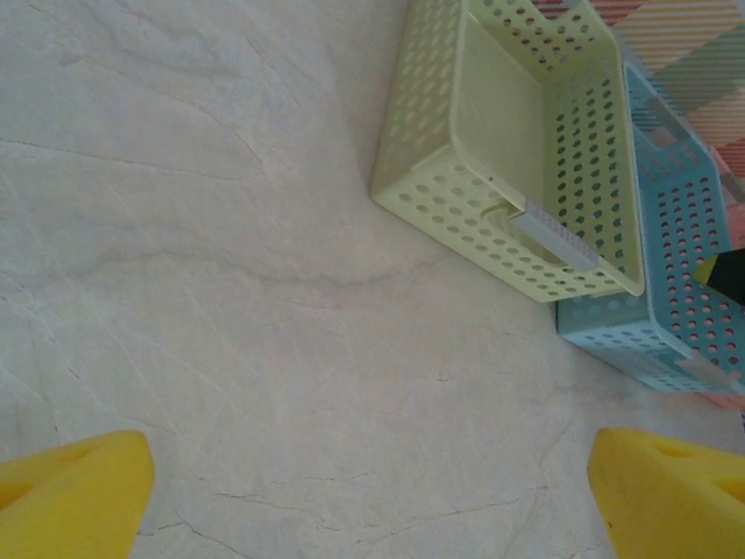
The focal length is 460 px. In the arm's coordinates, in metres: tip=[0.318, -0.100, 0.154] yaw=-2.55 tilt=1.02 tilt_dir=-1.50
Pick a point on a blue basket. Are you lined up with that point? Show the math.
Blue basket: at (679, 349)
Going straight down, the gripper lands at: (166, 458)
Offset right in the image ~ 0.347 m
Offset up in the image ~ 0.077 m
Image right, in the arm's axes = (cos(yaw), sin(yaw)) = (cos(-2.55), sin(-2.55)) = (-0.830, -0.558)
Image up, in the arm's axes = (-sin(yaw), cos(yaw)) = (0.558, -0.830)
Move = offset right * image right + offset up * image up = 0.347 * (-0.830, -0.558) + 0.077 * (0.558, -0.830) = (-0.245, -0.258) m
Target = tip + move = (0.318, -0.100) + (-0.245, -0.258) = (0.073, -0.358) m
Distance to move = sqrt((-0.245)**2 + (-0.258)**2) = 0.356 m
Lined up (within 0.02 m)? 0.356 >= 0.02, so no
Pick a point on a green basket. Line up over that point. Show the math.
Green basket: at (505, 157)
Going straight down, the gripper lands at: (166, 458)
Offset right in the image ~ 0.255 m
Offset up in the image ~ 0.256 m
Image right, in the arm's axes = (cos(yaw), sin(yaw)) = (cos(-2.55), sin(-2.55)) = (-0.830, -0.558)
Image up, in the arm's axes = (-sin(yaw), cos(yaw)) = (0.558, -0.830)
Move = offset right * image right + offset up * image up = 0.255 * (-0.830, -0.558) + 0.256 * (0.558, -0.830) = (-0.069, -0.355) m
Target = tip + move = (0.318, -0.100) + (-0.069, -0.355) = (0.249, -0.455) m
Distance to move = sqrt((-0.069)**2 + (-0.355)**2) = 0.362 m
Already lined up (within 0.02 m)? 0.362 >= 0.02, so no
